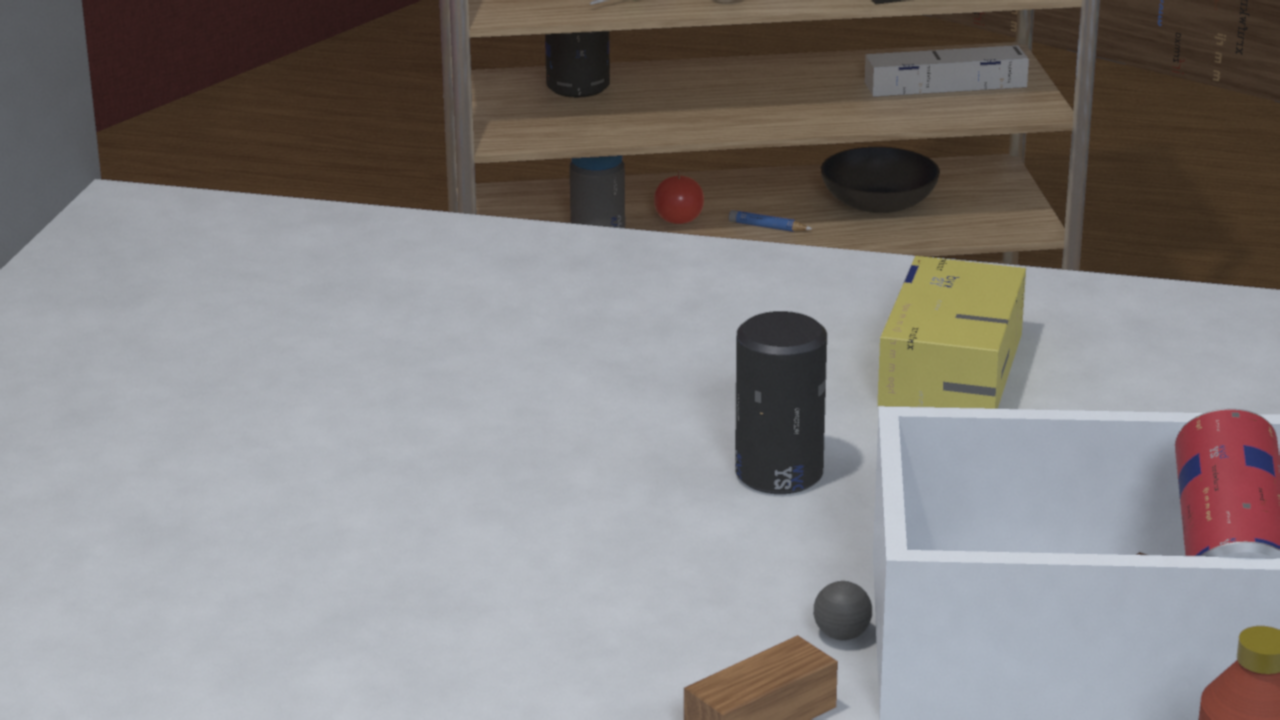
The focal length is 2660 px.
what is distance of the can at (x=1229, y=485) to the camera
Answer in metres. No need to be exact. Answer: 1.7 meters
i need the depth for the block at (x=768, y=686)
Answer in metres. No need to be exact. Answer: 1.7 meters
please estimate depth for the ball at (x=842, y=610)
Answer in metres. No need to be exact. Answer: 1.8 meters
What's the distance from my viewpoint to pixel (x=931, y=673), in metres? No need to be exact. Answer: 1.7 meters
Quick one: depth of pixel (x=250, y=76), in metres? No need to be exact. Answer: 4.4 meters
the depth at pixel (x=123, y=528), in metres? No need to be exact. Answer: 1.9 meters
For this image, is pixel (x=1159, y=536) less than 1 meter away from the camera? Yes or no? Answer: no
From where this photo was taken, how far away is pixel (x=1021, y=619), in metres? No need to be exact. Answer: 1.7 meters
